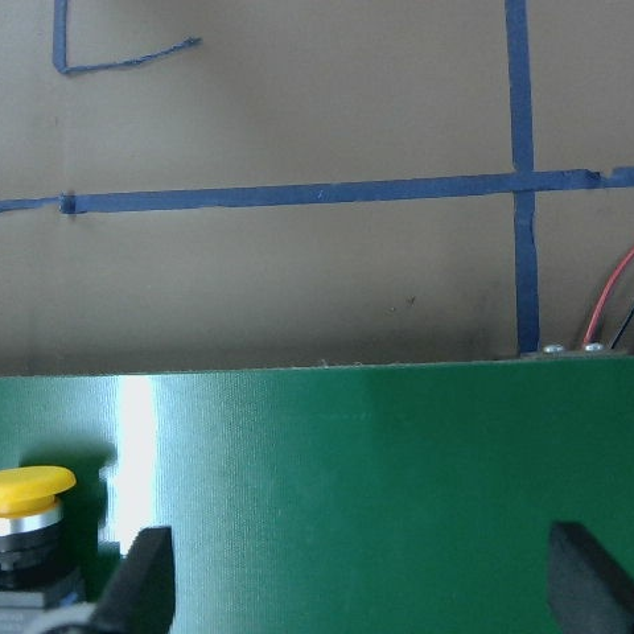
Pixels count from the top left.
**Question:** How far the fingers are from the yellow-capped button? Tell me briefly.
**Answer:** The separation between the fingertips and the yellow-capped button measures 14.1 cm.

